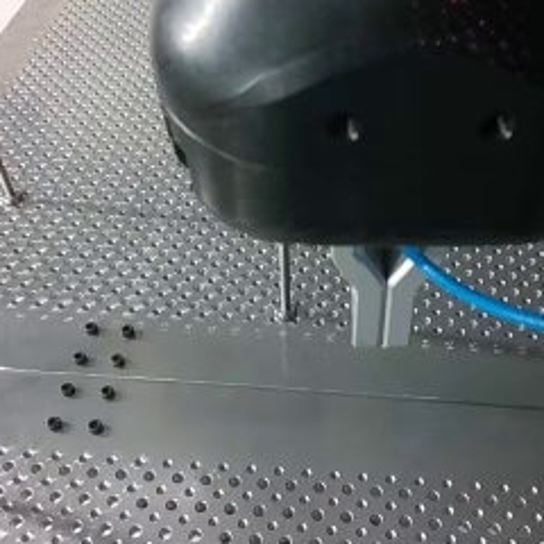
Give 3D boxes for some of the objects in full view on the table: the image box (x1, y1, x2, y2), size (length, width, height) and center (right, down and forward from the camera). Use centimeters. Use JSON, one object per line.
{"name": "metal post", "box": [277, 243, 295, 322], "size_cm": [3.6, 1.0, 4.8], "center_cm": [1.2, 1.1, 58.3]}

